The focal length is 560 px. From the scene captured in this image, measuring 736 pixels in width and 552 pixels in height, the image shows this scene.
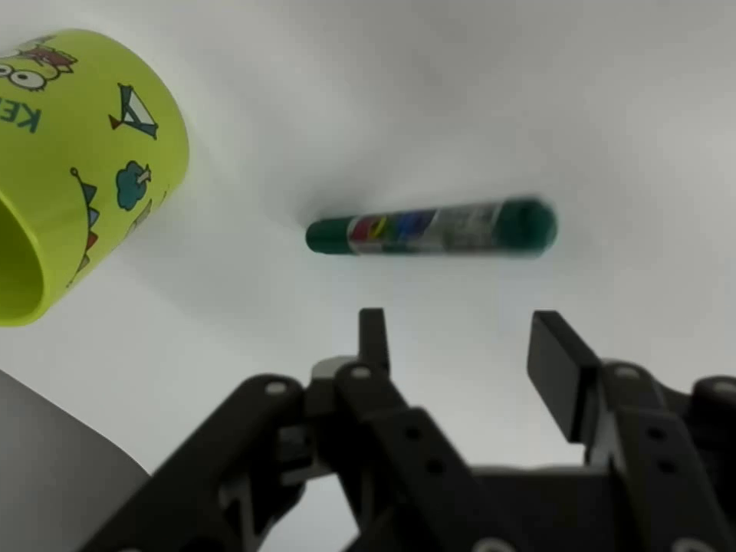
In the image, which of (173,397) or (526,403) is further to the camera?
(173,397)

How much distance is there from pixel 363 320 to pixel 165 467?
73mm

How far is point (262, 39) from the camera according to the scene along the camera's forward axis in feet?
0.701

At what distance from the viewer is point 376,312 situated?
162 mm

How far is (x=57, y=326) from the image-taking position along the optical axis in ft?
1.221

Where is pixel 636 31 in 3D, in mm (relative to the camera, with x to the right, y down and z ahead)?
(85, -77, 180)

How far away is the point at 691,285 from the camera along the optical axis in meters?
0.229

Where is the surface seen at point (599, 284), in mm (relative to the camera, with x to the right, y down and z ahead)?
(98, 3, 240)

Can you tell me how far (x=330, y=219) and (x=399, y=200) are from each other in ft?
0.110

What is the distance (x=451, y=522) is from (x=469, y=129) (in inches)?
6.57

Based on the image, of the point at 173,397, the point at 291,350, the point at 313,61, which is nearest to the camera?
the point at 313,61

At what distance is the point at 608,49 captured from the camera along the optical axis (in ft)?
0.606

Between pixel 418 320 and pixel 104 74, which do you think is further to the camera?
pixel 418 320

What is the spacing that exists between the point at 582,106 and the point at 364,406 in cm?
14.3

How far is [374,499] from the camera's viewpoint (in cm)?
10.1

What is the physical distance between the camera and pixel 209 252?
0.291 metres

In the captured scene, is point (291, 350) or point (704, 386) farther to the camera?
point (291, 350)

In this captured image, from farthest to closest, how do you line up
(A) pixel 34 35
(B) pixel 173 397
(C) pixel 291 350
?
(B) pixel 173 397 > (C) pixel 291 350 > (A) pixel 34 35

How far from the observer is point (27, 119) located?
0.182m

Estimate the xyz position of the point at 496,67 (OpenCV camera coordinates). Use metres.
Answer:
(0.045, -0.073, 0.197)

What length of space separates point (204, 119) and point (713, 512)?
226 millimetres

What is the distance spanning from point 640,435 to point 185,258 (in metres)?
0.250

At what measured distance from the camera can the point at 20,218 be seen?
6.78 inches
